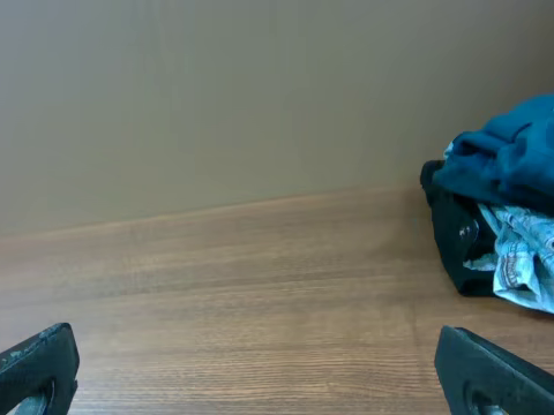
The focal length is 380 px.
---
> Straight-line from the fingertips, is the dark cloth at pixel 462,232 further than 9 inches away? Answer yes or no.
yes
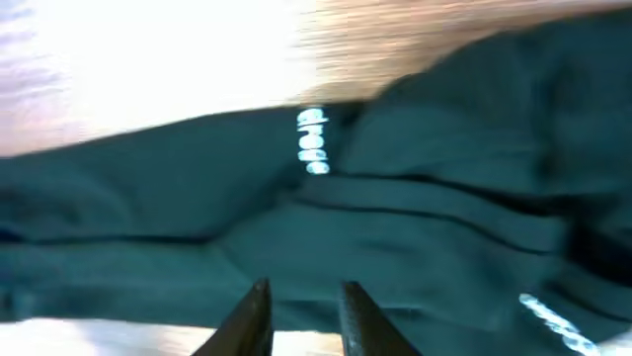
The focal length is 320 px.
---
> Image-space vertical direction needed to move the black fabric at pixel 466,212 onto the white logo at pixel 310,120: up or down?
up
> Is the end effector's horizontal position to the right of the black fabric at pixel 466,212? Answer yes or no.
no
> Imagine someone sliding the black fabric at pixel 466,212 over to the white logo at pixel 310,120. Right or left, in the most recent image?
left
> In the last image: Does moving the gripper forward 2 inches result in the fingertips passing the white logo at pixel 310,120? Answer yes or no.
no
